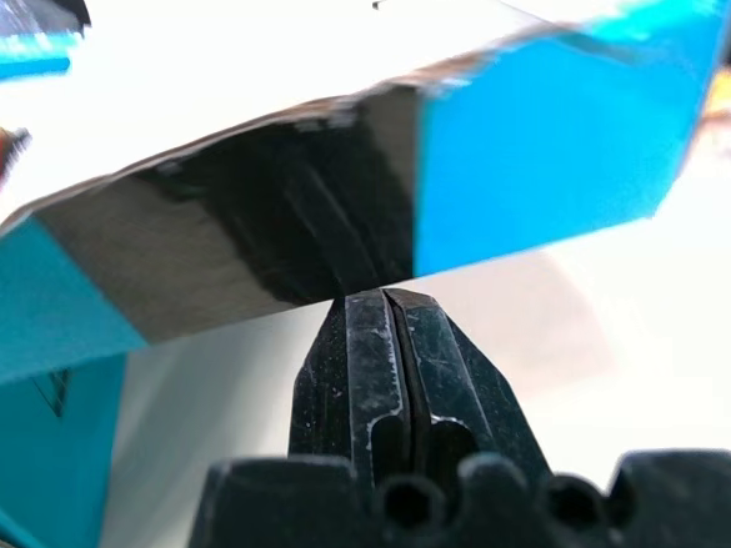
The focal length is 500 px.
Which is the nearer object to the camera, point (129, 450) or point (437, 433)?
point (437, 433)

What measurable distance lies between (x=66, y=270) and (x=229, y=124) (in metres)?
0.031

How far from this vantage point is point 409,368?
6.9 centimetres

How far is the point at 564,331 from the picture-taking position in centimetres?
22.2

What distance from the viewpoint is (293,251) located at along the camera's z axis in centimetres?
7.0

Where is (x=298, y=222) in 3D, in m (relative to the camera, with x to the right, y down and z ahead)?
(-0.009, -0.007, 0.067)

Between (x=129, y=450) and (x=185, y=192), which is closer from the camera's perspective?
(x=185, y=192)

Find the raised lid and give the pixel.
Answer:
(266, 127)

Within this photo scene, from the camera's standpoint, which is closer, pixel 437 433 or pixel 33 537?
pixel 437 433

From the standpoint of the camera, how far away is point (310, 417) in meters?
0.065

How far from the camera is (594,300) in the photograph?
238mm

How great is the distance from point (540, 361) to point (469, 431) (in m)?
0.161

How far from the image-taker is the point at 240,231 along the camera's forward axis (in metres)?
0.067

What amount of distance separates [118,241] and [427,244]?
43mm

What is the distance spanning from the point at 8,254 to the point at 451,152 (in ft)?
0.195

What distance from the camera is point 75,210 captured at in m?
0.060

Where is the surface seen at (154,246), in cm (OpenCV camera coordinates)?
(-2.9, -0.4, 6.6)

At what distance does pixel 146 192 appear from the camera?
0.198ft
